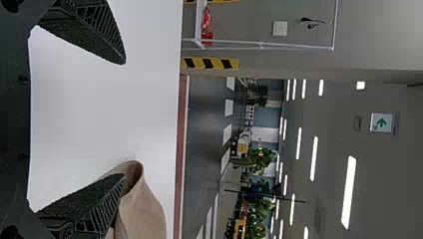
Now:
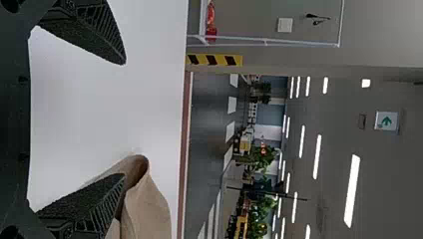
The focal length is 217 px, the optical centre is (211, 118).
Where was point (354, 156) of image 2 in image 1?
[350, 158]
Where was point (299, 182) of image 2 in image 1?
[297, 184]
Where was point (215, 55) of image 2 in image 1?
[212, 58]
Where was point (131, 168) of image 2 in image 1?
[125, 174]
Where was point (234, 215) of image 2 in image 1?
[232, 218]
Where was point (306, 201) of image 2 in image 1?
[304, 203]
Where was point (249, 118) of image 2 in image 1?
[246, 120]
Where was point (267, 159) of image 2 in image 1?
[265, 162]
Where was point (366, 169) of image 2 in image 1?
[363, 171]
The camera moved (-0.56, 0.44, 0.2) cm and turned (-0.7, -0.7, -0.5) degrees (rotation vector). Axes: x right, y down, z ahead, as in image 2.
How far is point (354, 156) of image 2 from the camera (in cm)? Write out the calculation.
Same point in image 1: (350, 158)
Lens distortion: small
Without the rotation = (350, 158) rotated by (0.7, 0.7, 0.5) degrees = (353, 157)
Disparity in x = 353 - 354 = -1 px, too small to triangulate
Depth ≈ 368.4 cm
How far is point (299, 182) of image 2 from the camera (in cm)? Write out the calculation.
Same point in image 1: (297, 184)
Lens distortion: small
Without the rotation = (297, 184) rotated by (0.7, 0.7, 0.5) degrees = (299, 182)
Disparity in x = 299 - 299 = 0 px, too small to triangulate
Depth ≈ 785.2 cm
